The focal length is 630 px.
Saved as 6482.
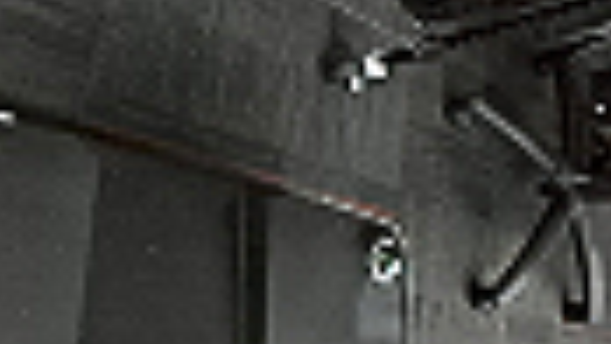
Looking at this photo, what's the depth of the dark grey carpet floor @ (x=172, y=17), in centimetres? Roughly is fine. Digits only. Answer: 90
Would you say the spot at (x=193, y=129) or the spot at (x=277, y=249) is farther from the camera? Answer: spot at (x=193, y=129)
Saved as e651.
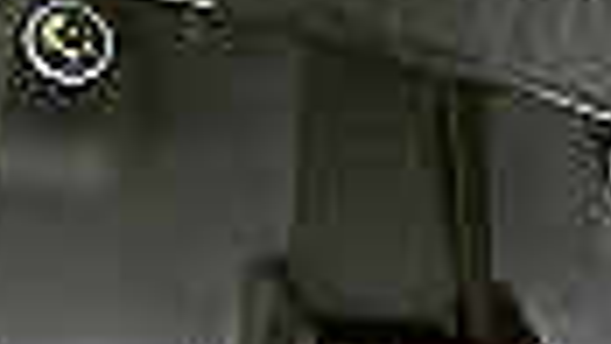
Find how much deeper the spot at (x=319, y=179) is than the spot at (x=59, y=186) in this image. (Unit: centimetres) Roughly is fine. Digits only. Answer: 12
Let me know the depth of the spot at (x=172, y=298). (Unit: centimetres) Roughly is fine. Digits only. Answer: 41
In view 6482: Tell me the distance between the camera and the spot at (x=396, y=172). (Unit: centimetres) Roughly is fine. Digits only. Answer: 117
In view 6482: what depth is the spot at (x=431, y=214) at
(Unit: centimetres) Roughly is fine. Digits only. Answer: 122
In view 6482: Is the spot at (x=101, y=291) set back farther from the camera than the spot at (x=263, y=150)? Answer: no
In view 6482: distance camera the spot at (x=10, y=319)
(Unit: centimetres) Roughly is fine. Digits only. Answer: 47
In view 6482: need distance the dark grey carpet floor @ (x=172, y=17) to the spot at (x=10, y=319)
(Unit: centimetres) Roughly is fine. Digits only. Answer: 54
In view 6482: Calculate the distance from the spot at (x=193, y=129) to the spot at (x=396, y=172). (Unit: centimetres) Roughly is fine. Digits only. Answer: 43
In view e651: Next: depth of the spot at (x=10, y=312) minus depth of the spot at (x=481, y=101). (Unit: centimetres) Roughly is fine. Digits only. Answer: -20
